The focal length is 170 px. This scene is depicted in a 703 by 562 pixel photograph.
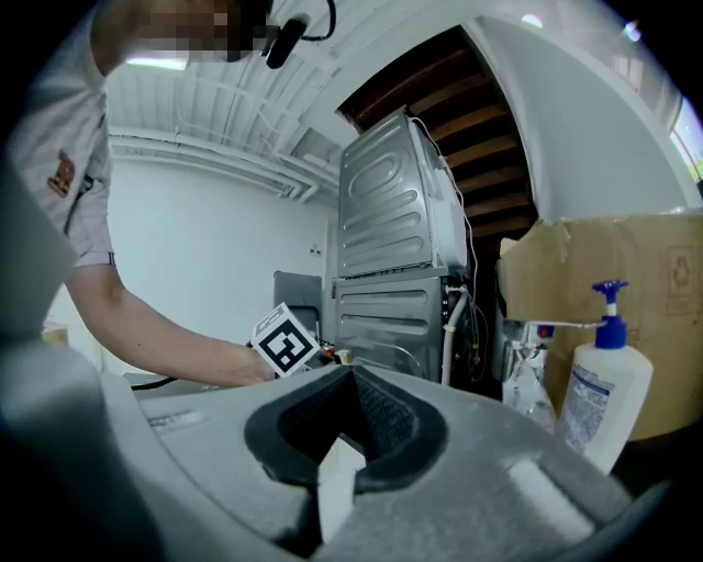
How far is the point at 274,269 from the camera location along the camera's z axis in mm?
1951

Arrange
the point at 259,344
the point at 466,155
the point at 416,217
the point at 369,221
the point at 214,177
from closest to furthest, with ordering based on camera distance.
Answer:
the point at 259,344 → the point at 416,217 → the point at 369,221 → the point at 466,155 → the point at 214,177

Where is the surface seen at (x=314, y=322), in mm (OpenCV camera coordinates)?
(-501, 547, 2079)

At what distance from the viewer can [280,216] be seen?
2087 millimetres

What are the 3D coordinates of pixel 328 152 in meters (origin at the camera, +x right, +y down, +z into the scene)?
(-0.307, -1.609, 1.772)

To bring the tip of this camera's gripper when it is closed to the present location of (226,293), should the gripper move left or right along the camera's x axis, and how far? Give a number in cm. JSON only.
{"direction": "left", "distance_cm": 136.7}

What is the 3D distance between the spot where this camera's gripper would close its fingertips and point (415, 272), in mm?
476

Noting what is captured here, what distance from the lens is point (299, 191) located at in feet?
6.814

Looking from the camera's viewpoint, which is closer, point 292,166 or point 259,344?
point 259,344

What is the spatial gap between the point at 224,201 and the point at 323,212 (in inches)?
58.16

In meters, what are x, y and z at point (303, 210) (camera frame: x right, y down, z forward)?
(-0.754, -1.061, 2.354)

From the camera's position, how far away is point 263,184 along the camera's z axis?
1853 millimetres

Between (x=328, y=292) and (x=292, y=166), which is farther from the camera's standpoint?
(x=328, y=292)

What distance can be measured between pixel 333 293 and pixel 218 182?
219.3 cm

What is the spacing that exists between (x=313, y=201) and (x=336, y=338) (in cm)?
238.5

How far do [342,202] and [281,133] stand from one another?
1.250 metres

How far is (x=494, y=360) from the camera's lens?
821mm

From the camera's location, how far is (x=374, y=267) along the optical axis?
2.161 feet

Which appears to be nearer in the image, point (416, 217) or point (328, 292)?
point (416, 217)

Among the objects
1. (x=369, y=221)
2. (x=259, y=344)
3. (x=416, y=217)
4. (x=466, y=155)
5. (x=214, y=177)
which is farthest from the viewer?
(x=214, y=177)

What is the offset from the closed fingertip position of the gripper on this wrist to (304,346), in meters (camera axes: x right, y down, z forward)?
(-0.055, 0.032, 0.093)

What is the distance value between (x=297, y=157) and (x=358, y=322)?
2.118 m

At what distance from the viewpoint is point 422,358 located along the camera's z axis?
478 millimetres

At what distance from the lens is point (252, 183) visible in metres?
1.834

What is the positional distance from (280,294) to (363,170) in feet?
5.118

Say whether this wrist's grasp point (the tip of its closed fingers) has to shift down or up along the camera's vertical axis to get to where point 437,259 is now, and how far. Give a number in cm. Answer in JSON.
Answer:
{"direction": "up", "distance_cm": 11.9}

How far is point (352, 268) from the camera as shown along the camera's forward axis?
749mm
